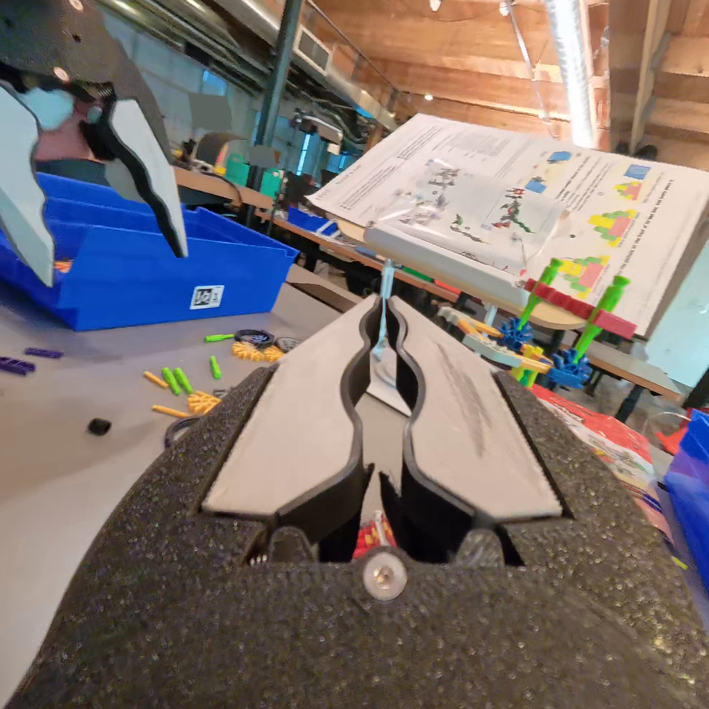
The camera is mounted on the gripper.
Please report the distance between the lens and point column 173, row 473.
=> That's 7.4 cm.
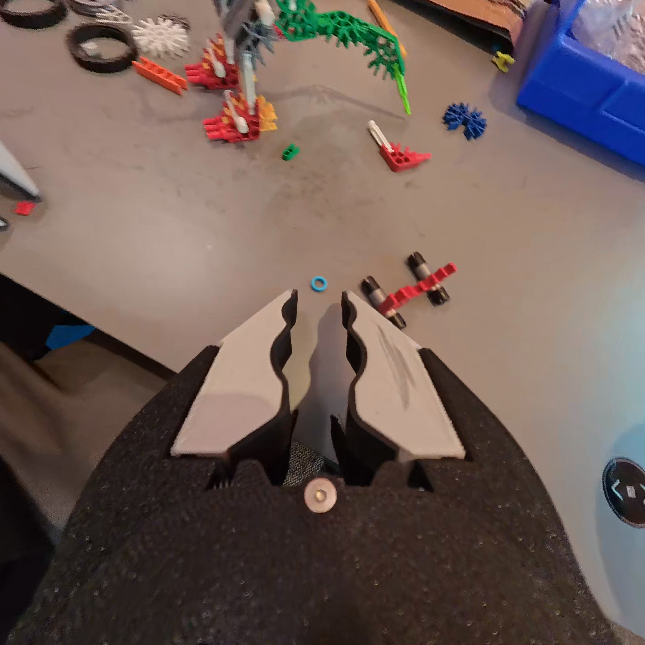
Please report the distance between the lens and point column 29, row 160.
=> That's 16.5 cm.
